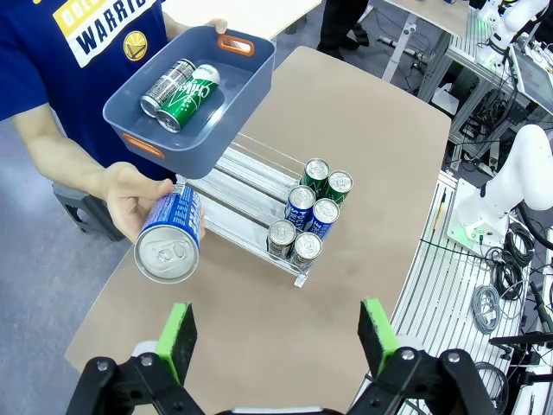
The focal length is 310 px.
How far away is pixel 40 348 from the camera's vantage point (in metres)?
1.235

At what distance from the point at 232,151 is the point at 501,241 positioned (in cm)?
93.2

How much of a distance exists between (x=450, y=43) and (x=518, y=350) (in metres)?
1.561

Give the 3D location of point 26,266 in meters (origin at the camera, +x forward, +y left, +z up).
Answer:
(1.422, 1.521, -0.345)

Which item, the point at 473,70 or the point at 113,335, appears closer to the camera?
the point at 113,335

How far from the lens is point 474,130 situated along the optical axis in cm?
183.4

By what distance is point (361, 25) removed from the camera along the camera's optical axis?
8.714 ft

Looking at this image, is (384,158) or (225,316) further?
(384,158)

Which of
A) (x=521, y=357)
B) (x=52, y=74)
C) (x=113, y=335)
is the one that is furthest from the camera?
(x=521, y=357)

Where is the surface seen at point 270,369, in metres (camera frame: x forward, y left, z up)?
(0.587, 0.014, -0.330)

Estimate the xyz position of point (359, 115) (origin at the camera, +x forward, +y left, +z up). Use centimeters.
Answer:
(88.3, -24.4, 28.2)

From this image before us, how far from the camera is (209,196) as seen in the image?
0.734 metres

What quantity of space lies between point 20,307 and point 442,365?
6.750 ft

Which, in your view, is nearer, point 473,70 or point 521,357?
point 521,357

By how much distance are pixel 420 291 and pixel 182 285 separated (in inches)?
25.34

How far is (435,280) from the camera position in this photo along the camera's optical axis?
32.69 inches

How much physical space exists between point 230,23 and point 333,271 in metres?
0.984

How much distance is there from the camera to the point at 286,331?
623mm

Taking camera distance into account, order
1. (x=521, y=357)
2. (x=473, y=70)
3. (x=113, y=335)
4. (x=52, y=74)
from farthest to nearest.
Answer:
(x=473, y=70), (x=521, y=357), (x=113, y=335), (x=52, y=74)

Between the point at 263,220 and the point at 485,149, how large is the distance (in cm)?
196.8

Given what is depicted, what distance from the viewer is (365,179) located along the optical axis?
2.592ft

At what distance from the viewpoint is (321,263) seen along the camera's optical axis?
69.1cm

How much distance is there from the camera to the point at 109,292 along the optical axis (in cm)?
61.9
